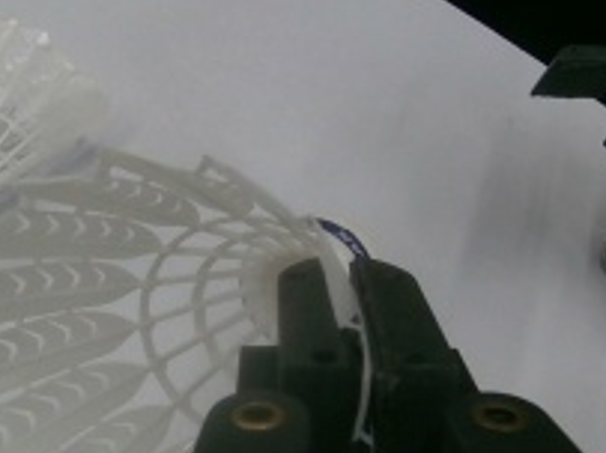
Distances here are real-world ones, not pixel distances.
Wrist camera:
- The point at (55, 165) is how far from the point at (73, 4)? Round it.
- About 10 centimeters
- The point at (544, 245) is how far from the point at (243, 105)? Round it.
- About 19 centimeters
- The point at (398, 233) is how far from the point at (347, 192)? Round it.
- About 3 centimeters
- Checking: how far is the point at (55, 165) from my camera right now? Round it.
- About 27 centimeters
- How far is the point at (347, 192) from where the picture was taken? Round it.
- About 33 centimeters
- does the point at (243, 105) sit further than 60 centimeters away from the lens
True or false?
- False
